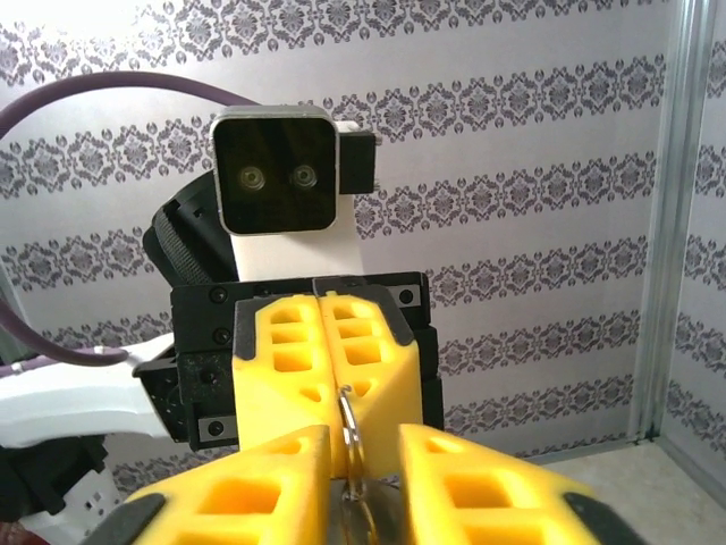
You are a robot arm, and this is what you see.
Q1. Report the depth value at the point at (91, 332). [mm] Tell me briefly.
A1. Depth: 680mm.

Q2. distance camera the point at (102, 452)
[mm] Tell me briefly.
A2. About 428mm.

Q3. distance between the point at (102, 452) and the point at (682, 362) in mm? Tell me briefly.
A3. Somewhere around 867mm.

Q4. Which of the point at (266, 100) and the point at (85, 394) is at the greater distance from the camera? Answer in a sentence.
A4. It's the point at (266, 100).

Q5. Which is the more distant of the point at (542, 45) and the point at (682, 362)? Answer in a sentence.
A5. The more distant is the point at (682, 362).

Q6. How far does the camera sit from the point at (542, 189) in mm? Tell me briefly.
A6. Close to 687mm.

